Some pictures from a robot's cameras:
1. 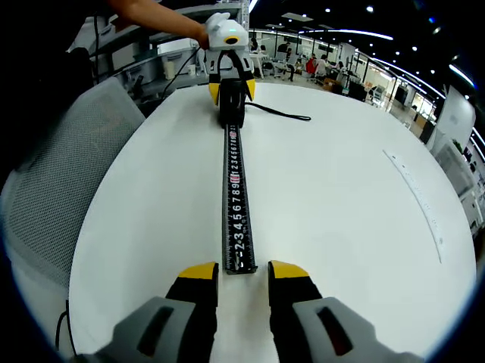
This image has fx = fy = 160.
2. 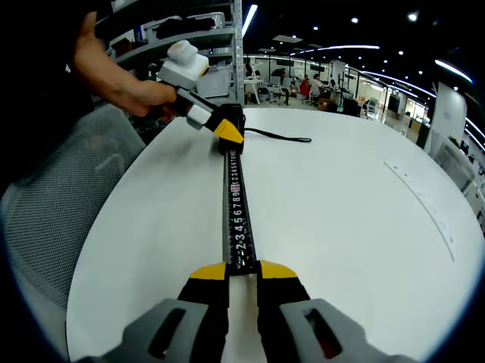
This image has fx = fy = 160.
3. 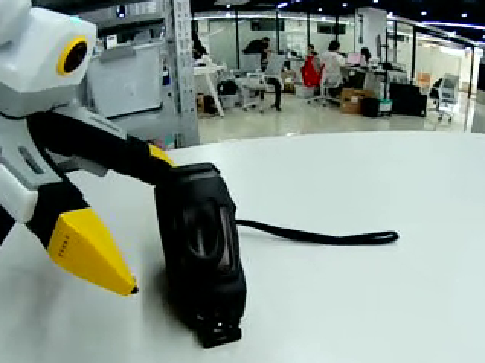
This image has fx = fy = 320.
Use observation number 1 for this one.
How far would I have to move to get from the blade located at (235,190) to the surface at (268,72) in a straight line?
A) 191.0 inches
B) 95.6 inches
A)
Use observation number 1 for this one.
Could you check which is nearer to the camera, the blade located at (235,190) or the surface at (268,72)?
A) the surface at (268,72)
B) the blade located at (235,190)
B)
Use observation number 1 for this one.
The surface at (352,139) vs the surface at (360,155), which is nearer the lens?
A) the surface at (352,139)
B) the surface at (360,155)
B)
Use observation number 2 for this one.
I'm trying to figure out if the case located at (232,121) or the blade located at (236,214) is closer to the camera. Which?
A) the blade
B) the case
A)
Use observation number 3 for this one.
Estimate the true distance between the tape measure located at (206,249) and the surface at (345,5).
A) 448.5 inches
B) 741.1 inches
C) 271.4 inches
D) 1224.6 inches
C)
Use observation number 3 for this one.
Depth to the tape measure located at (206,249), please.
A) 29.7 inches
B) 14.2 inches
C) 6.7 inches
C)
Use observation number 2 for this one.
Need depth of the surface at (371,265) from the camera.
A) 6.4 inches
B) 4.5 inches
B)
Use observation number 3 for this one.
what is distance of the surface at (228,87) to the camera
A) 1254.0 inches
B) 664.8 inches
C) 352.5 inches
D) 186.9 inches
D)
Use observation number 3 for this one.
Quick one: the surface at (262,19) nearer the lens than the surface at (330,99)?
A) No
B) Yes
A)
